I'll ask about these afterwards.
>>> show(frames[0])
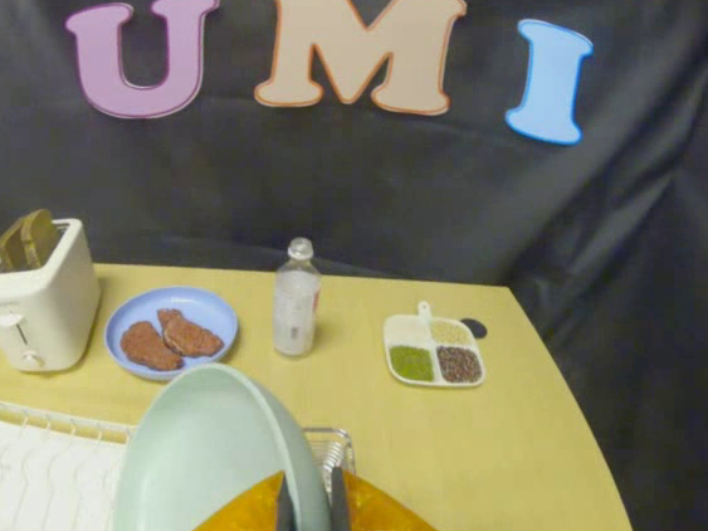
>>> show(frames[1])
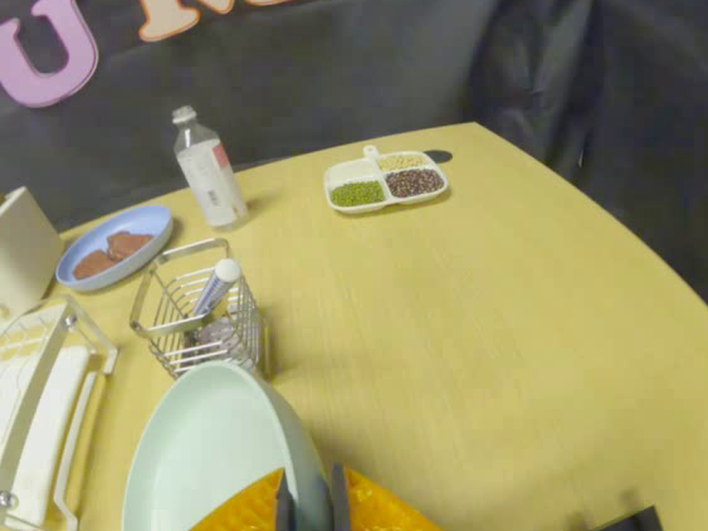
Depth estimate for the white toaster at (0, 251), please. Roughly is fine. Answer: Looks like 44cm.
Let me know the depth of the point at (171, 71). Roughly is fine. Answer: It's 69cm away.
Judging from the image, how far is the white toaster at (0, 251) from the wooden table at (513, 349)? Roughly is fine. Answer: Around 66cm, point to point.
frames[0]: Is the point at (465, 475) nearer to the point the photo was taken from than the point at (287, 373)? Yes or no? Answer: yes
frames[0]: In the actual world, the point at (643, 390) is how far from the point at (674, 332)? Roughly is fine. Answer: My estimate is 18cm.
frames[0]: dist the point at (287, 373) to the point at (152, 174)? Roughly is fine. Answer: 56cm or so.
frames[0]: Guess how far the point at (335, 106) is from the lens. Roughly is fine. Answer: Estimated at 74cm.
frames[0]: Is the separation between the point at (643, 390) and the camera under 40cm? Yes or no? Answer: no
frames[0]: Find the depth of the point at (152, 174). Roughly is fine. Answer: Roughly 77cm from the viewpoint.
